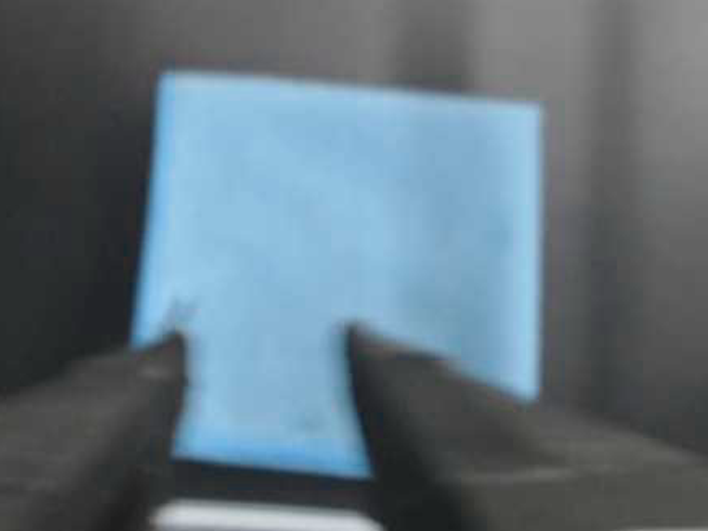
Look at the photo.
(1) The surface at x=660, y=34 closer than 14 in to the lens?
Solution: No
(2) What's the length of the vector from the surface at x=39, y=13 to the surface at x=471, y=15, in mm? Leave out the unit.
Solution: 181
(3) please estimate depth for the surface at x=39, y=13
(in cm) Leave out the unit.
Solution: 42.7
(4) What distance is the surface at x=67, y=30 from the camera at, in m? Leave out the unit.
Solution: 0.426
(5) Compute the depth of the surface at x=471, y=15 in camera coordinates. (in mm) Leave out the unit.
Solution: 443
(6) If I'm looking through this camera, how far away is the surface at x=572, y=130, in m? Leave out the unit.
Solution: 0.432
